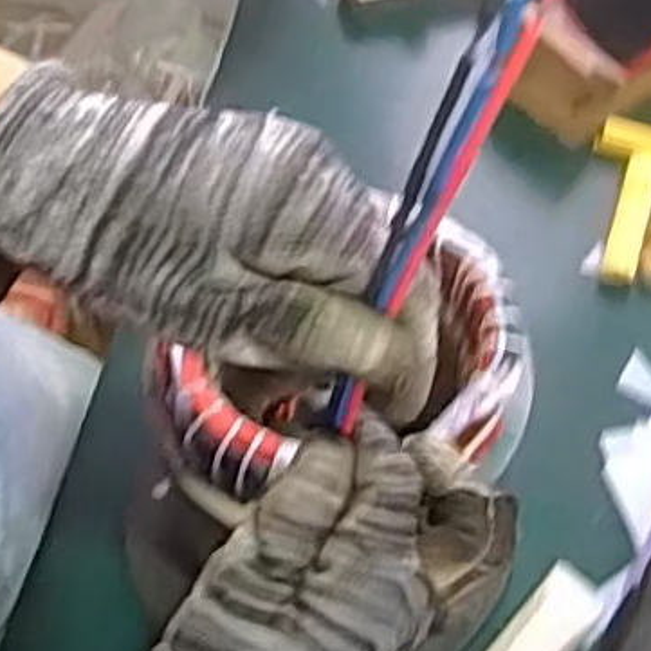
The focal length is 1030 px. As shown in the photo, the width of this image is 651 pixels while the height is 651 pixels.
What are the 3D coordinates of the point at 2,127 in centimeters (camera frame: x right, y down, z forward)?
(-7.8, -4.8, 25.7)

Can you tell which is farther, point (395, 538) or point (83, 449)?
point (83, 449)

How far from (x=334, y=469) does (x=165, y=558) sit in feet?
0.768

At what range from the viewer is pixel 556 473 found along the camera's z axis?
1.816ft

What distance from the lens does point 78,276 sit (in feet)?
0.865

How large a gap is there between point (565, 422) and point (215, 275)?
35.6cm

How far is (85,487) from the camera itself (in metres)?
0.567

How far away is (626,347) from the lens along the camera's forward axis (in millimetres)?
593

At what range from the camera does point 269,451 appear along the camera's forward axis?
370 millimetres

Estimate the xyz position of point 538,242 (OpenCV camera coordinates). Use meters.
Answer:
(0.134, -0.052, 0.638)

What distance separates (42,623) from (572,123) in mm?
432

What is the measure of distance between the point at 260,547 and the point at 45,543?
26.9cm

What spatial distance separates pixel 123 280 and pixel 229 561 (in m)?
0.098

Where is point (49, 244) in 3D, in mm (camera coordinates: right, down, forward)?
(-68, -20, 261)

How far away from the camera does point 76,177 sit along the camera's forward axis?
0.838ft

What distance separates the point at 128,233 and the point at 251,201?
0.101 feet

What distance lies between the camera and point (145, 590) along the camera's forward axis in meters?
0.513

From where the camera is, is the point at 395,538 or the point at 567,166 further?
the point at 567,166

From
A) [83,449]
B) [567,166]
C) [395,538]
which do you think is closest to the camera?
[395,538]

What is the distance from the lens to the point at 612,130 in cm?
65.8

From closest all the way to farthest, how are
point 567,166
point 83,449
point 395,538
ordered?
point 395,538 < point 83,449 < point 567,166

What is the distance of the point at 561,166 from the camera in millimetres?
668
